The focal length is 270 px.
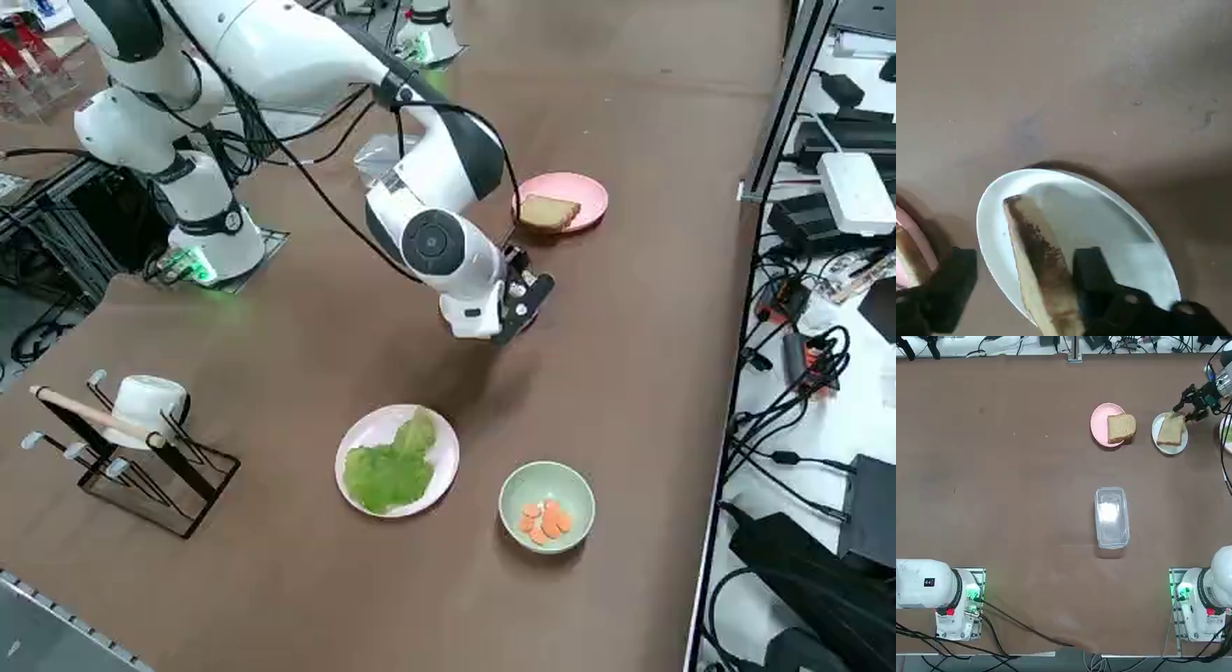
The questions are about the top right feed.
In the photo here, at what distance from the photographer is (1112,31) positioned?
15.6cm

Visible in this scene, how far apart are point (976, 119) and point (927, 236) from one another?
0.228 meters

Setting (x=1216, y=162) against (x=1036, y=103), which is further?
(x=1036, y=103)

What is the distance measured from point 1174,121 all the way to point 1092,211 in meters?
0.085

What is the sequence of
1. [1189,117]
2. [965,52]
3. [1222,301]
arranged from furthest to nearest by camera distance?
[965,52] > [1222,301] > [1189,117]

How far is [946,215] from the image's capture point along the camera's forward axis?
1.061 feet

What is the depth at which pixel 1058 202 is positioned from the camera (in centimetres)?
21.7

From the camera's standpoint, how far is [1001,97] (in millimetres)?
212

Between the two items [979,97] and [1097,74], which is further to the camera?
[979,97]

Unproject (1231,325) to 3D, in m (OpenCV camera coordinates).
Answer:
(0.113, 0.107, 0.189)

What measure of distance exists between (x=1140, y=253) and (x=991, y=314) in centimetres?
26.8

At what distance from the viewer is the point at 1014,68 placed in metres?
0.196

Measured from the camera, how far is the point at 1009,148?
22.9 centimetres

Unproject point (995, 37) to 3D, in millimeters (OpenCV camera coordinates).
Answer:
(-50, -95, 194)

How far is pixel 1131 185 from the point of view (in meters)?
0.186

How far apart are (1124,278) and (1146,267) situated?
2.5 centimetres

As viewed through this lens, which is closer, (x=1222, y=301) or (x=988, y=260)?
(x=1222, y=301)

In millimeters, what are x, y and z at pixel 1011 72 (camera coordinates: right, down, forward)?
(-39, -71, 199)

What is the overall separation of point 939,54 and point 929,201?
0.185 metres

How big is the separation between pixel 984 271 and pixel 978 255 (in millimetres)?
26

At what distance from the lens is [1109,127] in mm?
178

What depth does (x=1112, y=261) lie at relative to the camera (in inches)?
8.35

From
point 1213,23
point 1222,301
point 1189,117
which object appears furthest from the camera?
point 1222,301
